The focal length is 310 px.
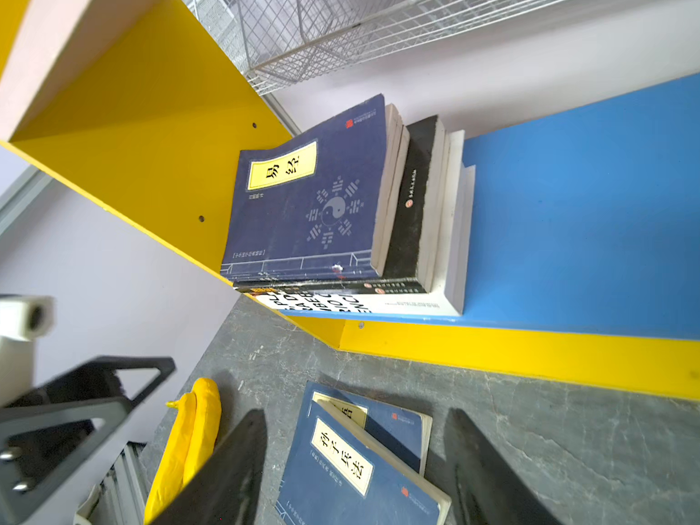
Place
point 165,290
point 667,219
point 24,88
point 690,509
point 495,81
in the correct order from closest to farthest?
point 24,88, point 667,219, point 690,509, point 495,81, point 165,290

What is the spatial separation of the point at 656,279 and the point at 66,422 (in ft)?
1.35

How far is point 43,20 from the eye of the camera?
11.2 centimetres

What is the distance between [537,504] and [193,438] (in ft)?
1.79

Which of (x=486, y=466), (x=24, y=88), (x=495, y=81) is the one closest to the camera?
(x=486, y=466)

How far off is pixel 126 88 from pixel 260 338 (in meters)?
0.43

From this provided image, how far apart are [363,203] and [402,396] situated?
26.0cm

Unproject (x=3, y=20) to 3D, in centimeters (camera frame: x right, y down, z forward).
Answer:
(-22.3, -14.6, 19.5)

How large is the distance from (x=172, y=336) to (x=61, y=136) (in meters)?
0.53

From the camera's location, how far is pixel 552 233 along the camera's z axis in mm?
236

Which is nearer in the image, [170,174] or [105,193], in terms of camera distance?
[105,193]

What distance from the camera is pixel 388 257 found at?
222 mm

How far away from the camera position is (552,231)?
0.24 metres

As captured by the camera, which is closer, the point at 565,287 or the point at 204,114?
the point at 565,287

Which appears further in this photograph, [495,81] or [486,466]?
[495,81]

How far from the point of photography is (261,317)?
24.56 inches

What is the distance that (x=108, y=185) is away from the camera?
0.800ft

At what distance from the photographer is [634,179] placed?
0.724 feet

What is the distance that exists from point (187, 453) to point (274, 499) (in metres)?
0.16

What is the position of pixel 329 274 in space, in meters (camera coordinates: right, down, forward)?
(-0.016, 0.008, 0.237)

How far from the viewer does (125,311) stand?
60.0cm

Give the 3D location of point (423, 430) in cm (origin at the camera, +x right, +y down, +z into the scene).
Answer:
(7.9, 16.9, 33.5)

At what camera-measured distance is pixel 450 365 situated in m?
0.37
